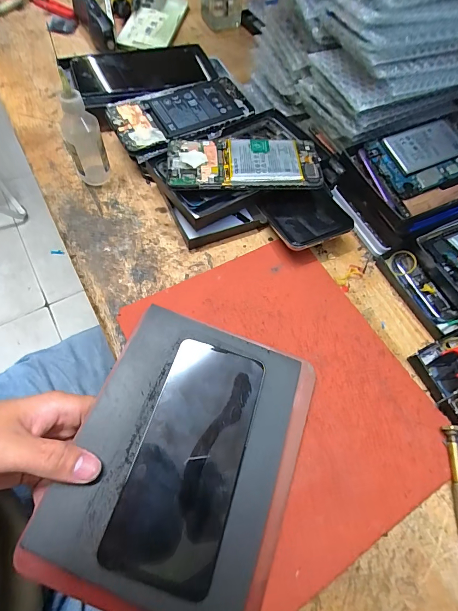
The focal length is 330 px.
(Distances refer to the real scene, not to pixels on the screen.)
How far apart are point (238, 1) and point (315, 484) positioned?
59.1 centimetres

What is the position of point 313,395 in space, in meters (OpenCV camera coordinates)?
(0.071, 0.076, 0.277)

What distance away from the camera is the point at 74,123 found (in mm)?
310

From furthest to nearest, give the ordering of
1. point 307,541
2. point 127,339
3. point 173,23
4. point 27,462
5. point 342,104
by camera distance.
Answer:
point 173,23, point 342,104, point 127,339, point 307,541, point 27,462

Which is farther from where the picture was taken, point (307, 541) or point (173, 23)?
point (173, 23)

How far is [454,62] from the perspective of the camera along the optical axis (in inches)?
11.49

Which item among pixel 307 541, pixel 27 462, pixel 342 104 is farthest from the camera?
pixel 342 104

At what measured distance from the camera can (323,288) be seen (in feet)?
1.071

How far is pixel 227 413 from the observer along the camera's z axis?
0.251 metres

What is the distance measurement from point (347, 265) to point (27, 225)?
113.9cm

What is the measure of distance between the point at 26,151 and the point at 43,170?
3.8 centimetres

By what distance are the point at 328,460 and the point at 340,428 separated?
0.089 feet

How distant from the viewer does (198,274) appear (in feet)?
1.076

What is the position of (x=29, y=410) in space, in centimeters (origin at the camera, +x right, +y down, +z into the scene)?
(-14.1, 7.4, 23.5)

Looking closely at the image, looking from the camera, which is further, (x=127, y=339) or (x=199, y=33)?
(x=199, y=33)

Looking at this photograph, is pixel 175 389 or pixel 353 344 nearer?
pixel 175 389

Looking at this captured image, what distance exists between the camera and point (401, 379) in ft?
0.946

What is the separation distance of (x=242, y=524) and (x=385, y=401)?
0.150m

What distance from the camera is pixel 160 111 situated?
37.3cm

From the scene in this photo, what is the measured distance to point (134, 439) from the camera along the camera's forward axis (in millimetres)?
239

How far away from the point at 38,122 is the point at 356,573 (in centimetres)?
54.2

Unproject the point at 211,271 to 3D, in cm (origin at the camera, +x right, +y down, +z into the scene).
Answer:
(-1.8, -3.3, 32.7)

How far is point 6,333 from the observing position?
991 mm
